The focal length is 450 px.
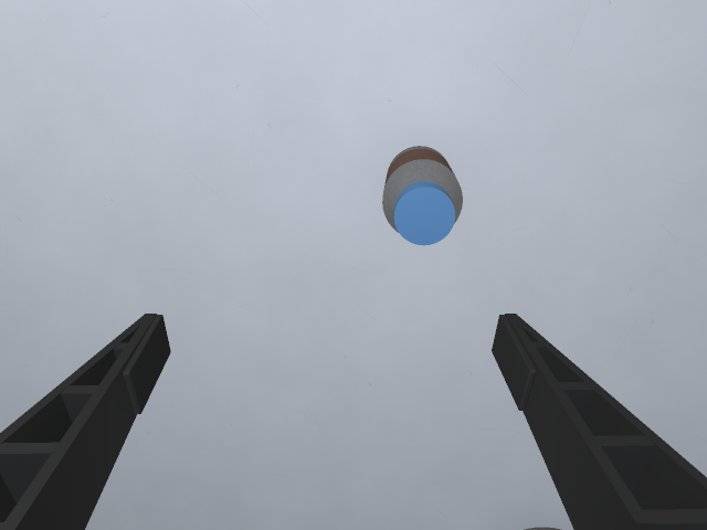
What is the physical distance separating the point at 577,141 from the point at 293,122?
0.187 metres

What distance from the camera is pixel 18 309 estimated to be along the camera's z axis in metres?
0.390

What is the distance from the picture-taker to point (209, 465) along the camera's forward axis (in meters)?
0.436

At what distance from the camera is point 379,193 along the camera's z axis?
0.321 m

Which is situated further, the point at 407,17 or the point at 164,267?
the point at 164,267

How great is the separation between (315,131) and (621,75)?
0.194 meters

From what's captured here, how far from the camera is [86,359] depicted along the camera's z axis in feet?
1.322

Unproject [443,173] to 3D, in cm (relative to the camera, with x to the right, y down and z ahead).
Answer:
(4.8, -4.8, 24.1)

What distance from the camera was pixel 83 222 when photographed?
1.158 ft

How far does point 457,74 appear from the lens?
287mm

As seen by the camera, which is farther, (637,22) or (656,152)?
(656,152)

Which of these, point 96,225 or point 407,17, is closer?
point 407,17

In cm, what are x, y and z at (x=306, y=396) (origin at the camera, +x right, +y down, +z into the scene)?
(-4.1, 11.4, 39.4)

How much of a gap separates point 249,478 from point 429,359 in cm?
21.8

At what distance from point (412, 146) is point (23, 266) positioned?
32.8 cm

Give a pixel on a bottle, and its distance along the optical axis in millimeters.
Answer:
(421, 195), 221 millimeters

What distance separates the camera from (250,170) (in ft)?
1.063

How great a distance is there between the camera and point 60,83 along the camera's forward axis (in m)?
0.315
